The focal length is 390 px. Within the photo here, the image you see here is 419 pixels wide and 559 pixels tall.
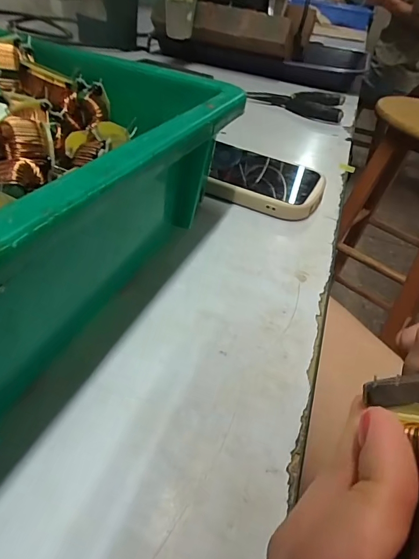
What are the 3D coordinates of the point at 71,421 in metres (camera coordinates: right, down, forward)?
(-0.050, 0.051, 0.141)

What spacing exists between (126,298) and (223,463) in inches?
3.66

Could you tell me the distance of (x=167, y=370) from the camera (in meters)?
0.165

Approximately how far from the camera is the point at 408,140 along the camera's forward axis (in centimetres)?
73.0

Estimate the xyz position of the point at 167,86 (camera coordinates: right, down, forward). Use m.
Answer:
(-0.027, -0.122, 0.248)

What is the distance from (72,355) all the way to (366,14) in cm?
194.9

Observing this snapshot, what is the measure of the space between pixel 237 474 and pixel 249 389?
0.036m

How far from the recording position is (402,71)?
6.152 feet

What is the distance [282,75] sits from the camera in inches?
24.31

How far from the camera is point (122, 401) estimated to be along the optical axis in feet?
0.490

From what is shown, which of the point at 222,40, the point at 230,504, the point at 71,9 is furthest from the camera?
the point at 71,9

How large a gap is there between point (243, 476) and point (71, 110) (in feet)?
0.749

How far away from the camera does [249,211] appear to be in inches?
11.04

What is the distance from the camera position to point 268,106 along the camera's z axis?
0.500 meters

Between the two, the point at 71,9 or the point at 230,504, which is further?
the point at 71,9

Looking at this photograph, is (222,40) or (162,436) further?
(222,40)

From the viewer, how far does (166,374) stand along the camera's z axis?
0.537ft

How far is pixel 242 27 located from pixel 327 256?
477 millimetres

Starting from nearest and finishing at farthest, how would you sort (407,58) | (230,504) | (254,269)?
1. (230,504)
2. (254,269)
3. (407,58)

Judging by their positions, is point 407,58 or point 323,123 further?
point 407,58

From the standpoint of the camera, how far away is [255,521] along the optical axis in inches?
4.88

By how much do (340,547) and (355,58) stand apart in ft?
2.988

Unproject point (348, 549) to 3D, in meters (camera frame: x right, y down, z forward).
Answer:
(0.028, 0.055, 0.080)
